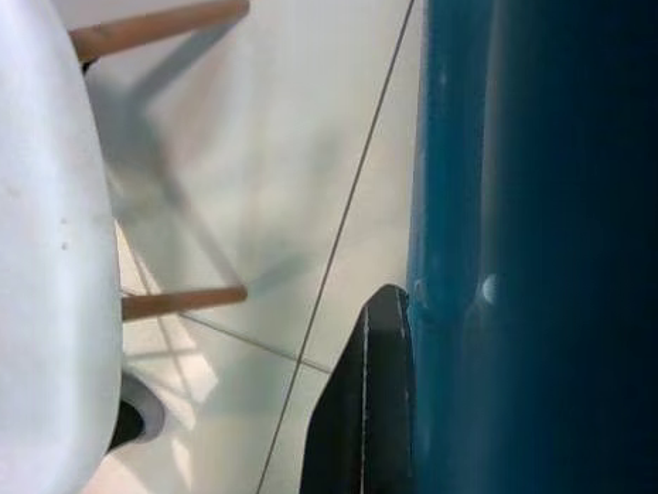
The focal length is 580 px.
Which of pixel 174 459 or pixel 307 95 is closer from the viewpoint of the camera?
pixel 307 95

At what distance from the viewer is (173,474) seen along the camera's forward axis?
2.731 feet

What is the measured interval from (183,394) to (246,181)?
12.13 inches

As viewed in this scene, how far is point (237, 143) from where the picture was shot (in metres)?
0.64

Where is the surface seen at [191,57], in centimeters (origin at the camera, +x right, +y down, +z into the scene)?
(-14.2, -19.9, 60.9)

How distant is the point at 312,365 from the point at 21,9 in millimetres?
533

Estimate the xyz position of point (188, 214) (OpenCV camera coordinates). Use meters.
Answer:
(-0.161, -0.038, 0.685)

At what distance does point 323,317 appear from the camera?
2.271ft

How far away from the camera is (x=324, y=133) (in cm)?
60.8

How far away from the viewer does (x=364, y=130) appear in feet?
1.95

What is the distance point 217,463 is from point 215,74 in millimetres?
515

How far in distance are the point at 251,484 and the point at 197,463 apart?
0.260 ft

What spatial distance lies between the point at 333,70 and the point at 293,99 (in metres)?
0.05

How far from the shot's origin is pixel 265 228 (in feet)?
2.20

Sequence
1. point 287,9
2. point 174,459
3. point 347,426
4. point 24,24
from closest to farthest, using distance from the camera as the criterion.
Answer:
point 347,426 → point 24,24 → point 287,9 → point 174,459

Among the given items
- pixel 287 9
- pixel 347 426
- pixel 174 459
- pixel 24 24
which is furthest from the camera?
pixel 174 459

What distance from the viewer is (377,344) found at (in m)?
0.09

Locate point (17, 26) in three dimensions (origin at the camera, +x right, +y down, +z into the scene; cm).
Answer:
(-13.5, -9.6, 25.9)

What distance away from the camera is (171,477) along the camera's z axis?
835 mm

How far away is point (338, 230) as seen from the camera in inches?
25.50

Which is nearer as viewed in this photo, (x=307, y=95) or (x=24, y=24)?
(x=24, y=24)

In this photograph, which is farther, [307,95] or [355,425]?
[307,95]

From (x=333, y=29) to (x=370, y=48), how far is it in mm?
41
